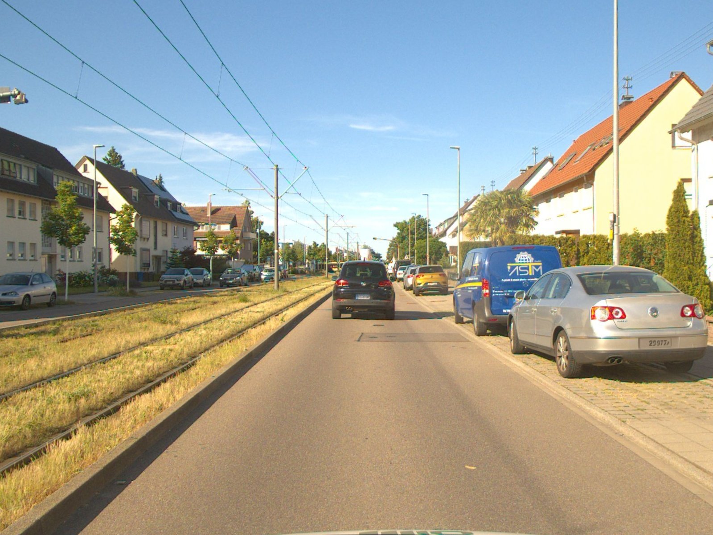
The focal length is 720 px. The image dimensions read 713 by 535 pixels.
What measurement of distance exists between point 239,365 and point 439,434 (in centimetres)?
462

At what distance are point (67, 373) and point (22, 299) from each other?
63.6 feet

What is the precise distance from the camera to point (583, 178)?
130 ft

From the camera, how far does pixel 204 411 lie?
25.0 ft

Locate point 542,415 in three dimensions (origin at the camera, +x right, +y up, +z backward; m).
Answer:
(1.93, -1.45, -7.38)

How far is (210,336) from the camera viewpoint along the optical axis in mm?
14986

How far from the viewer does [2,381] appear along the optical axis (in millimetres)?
9499

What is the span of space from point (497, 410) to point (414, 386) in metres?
1.70

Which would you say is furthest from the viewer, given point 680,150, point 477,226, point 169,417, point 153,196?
point 153,196

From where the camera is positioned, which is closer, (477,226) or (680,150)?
(680,150)

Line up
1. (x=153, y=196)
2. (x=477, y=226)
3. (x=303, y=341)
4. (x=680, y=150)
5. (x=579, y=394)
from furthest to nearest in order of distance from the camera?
(x=153, y=196), (x=477, y=226), (x=680, y=150), (x=303, y=341), (x=579, y=394)

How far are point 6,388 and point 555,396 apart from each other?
6779 mm

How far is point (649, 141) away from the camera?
36.9 metres

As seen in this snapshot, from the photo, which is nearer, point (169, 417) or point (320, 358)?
point (169, 417)

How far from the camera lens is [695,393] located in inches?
329

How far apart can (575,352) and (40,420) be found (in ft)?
21.2

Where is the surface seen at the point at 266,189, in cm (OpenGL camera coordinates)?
(-532, 440, -4276)

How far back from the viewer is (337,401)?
26.8 feet

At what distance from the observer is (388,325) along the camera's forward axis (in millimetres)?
18484

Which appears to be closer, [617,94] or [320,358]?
[320,358]

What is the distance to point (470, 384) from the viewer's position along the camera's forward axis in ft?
30.6

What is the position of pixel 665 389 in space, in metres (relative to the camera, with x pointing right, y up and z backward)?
(3.73, -1.41, -8.60)

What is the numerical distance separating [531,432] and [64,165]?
62421mm
